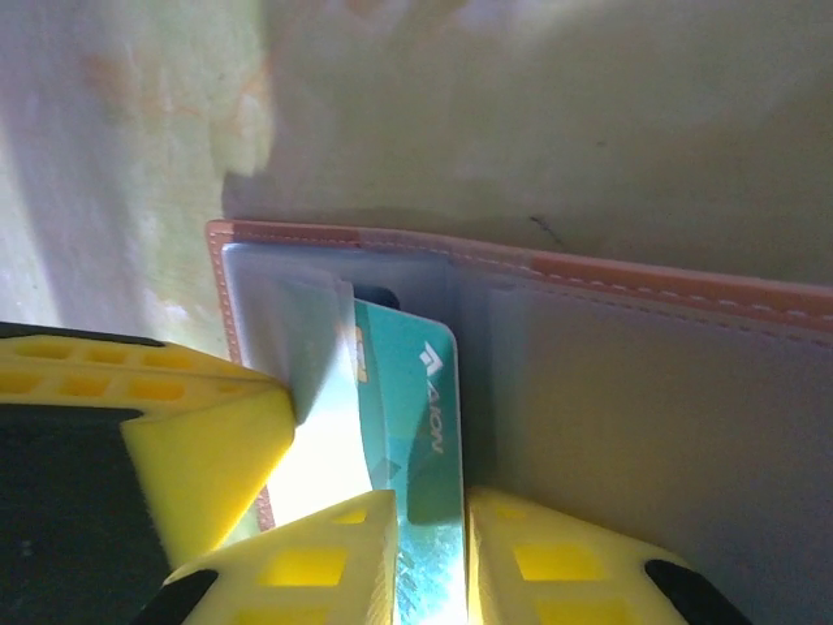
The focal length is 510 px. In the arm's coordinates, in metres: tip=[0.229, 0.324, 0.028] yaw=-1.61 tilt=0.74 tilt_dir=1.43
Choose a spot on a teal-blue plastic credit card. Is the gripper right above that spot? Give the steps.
Teal-blue plastic credit card: at (436, 391)
Where the gripper would land: (432, 509)
Offset right in the image ≈ 0.001 m
Offset up in the image ≈ 0.025 m
Image right, in the arm's axes = (cos(yaw), sin(yaw)) = (cos(-1.61), sin(-1.61)) = (-0.039, -0.999)
Image up, in the arm's axes = (-sin(yaw), cos(yaw)) = (0.999, -0.039)
Move = offset right × image right + offset up × image up = 0.001 × (-0.039, -0.999) + 0.025 × (0.999, -0.039) = (0.025, -0.002) m
New position = tip + move = (0.229, 0.324) + (0.025, -0.002) = (0.254, 0.322) m
Distance to move = √(0.025² + (-0.002)²) = 0.025 m
Lined up (within 0.02 m)? 0.025 ≥ 0.02, so no
